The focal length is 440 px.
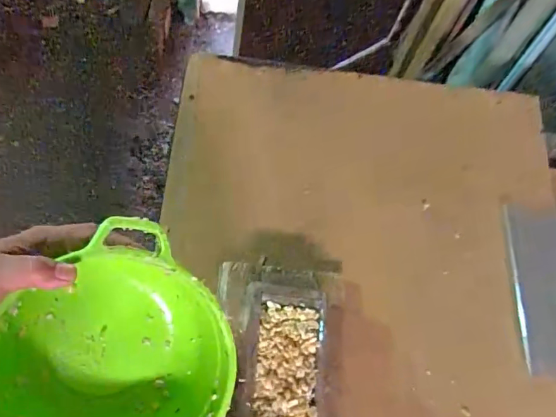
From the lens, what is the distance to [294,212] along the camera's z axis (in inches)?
24.58

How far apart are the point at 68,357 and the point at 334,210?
1.298ft

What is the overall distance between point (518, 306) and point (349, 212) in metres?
0.24

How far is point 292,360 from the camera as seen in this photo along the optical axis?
459mm

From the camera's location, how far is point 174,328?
0.43 metres

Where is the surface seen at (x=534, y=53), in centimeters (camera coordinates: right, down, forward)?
(53.8, -32.4, 112.9)

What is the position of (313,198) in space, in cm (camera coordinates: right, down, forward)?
(4.3, -1.1, 63.1)

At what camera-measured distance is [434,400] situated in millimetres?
538

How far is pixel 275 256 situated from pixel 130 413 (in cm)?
26.4

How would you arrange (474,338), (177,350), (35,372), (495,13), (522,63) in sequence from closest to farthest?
(35,372) < (177,350) < (474,338) < (522,63) < (495,13)

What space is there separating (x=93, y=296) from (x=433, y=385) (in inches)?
16.23

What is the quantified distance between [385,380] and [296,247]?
0.19 metres

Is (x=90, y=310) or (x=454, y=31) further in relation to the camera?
(x=454, y=31)

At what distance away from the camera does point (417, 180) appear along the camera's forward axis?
2.120 ft

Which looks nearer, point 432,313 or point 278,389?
point 278,389

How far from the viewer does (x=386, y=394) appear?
0.52 metres

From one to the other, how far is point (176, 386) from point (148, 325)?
0.07m

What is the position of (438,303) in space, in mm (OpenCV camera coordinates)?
(203, 128, 611)

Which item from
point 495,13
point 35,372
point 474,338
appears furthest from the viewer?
point 495,13

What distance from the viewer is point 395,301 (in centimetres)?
60.5

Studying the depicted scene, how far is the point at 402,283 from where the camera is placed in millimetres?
620

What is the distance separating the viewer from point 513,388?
565mm

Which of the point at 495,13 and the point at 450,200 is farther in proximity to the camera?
the point at 495,13
